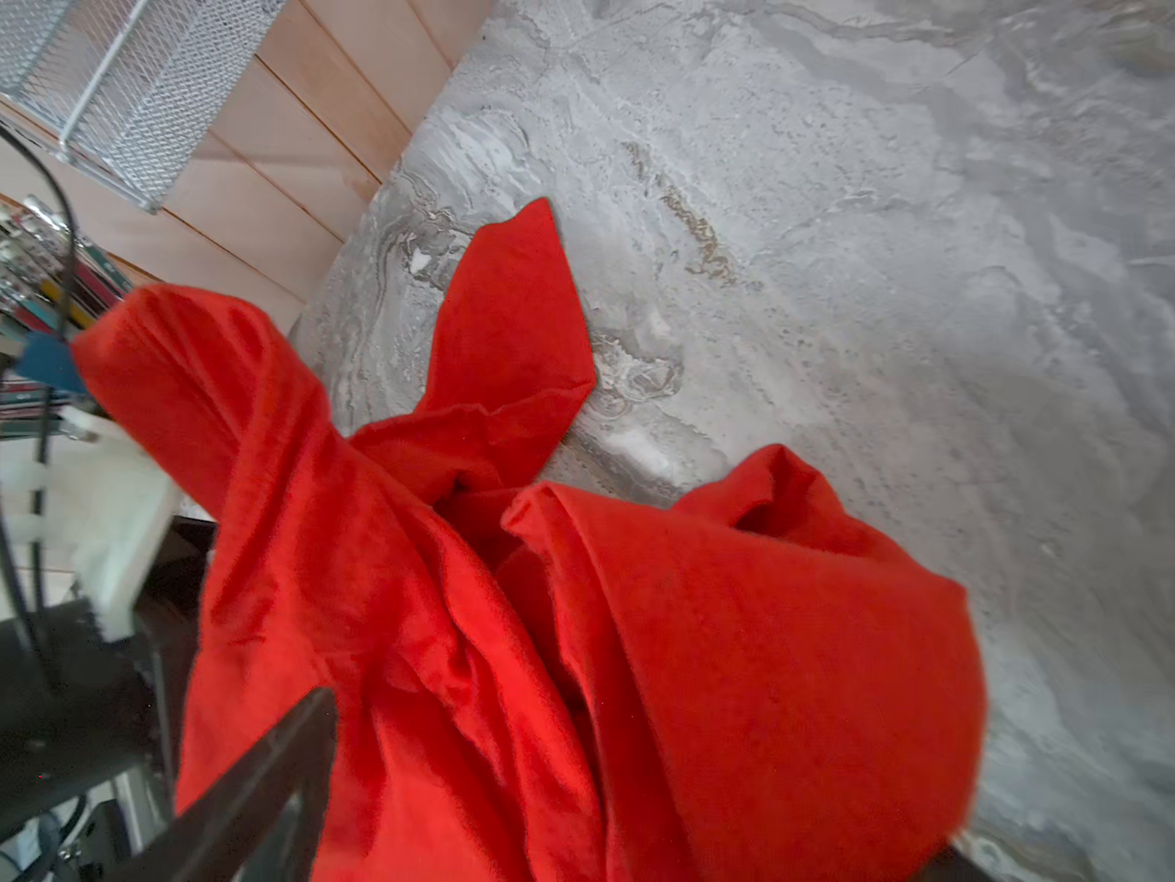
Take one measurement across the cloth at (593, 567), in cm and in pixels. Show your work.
Physical size ≈ 21.3 cm
Edges: (198, 654), (845, 513)
Size in the image = √((845 − 198)² + (654 − 513)²) = 662 px
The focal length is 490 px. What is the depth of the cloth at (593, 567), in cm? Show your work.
Distance from the camera = focal length × physical size ÷ size in the image = 490 × 21.3 ÷ 662 = 15.8 cm
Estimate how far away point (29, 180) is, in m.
0.342
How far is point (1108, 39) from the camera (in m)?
0.197
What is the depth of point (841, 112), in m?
0.242
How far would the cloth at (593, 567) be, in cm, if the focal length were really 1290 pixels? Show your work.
Distance from the camera = focal length × physical size ÷ size in the image = 1290 × 21.3 ÷ 662 = 41.5 cm
